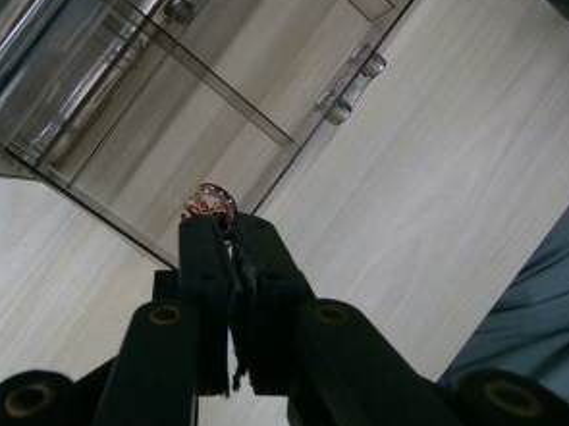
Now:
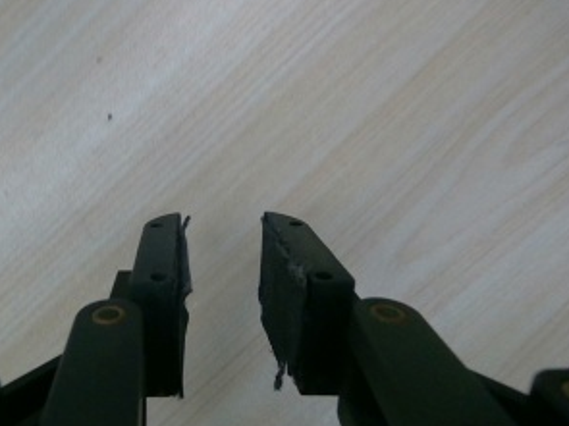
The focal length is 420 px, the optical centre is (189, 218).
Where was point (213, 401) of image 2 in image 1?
out of view
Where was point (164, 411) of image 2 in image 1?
out of view
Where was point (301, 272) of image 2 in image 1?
on the gripper
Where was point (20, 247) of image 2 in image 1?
out of view
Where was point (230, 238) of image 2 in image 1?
out of view
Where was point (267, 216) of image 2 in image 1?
on the gripper
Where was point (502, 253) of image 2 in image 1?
out of view
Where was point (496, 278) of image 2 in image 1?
out of view
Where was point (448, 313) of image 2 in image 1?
out of view
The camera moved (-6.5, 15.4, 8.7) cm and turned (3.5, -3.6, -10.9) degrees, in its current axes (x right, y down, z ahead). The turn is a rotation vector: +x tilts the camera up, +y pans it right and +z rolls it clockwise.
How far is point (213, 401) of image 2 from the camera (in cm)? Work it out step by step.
Match in image 1: out of view, so can't triangulate
Depth by eye ≈ 14.1 cm
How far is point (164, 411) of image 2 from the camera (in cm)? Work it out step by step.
Match in image 1: out of view, so can't triangulate
Depth by eye ≈ 14.2 cm
